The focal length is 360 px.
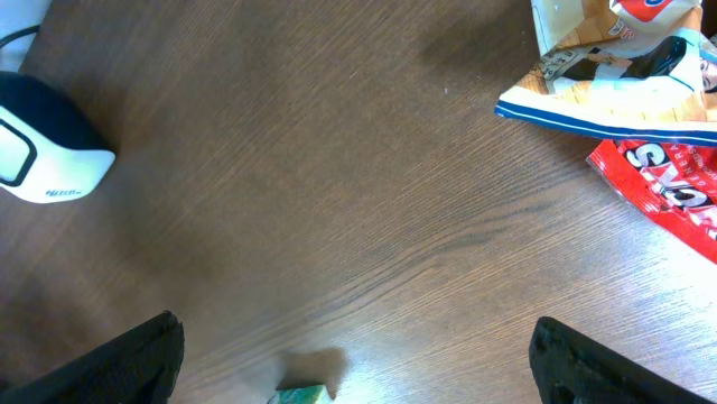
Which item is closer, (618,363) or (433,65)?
(618,363)

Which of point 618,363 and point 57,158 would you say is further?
point 57,158

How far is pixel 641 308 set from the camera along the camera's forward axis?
0.272m

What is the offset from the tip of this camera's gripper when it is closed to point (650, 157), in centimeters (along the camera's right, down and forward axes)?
(17.0, -6.0, 11.2)

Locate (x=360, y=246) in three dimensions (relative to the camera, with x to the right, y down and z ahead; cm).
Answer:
(0.4, 4.1, 33.0)

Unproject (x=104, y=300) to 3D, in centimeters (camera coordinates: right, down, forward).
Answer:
(-32.8, 13.0, 47.2)

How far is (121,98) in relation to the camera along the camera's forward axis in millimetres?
363

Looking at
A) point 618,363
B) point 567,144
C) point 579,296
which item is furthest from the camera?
point 579,296

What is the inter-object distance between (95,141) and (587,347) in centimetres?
45.0

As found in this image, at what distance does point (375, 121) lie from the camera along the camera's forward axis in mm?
291

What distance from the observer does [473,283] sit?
308 millimetres

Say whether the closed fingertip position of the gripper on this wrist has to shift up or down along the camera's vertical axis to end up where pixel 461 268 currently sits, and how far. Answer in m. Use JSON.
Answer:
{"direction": "down", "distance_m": 0.022}

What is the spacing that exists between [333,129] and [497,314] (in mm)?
210

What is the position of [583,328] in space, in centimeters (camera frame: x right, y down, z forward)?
(18.3, 10.2, 29.0)

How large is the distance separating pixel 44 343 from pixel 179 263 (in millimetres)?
347

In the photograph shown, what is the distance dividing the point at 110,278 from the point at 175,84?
0.907 ft

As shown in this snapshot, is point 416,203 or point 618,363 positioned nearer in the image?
point 618,363

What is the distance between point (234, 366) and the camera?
43.3 cm

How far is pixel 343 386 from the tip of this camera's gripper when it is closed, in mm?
337

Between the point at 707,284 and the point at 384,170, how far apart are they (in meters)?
0.244

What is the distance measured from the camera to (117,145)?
0.384m

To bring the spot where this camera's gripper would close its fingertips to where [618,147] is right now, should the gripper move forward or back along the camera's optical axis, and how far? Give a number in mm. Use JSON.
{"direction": "forward", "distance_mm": 120}

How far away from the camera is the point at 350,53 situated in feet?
0.924

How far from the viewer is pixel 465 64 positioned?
25.9cm

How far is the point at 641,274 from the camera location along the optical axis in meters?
0.265

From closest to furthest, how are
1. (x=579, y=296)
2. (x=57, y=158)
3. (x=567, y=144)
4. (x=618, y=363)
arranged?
(x=618, y=363)
(x=567, y=144)
(x=579, y=296)
(x=57, y=158)

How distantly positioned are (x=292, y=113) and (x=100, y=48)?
0.705 ft
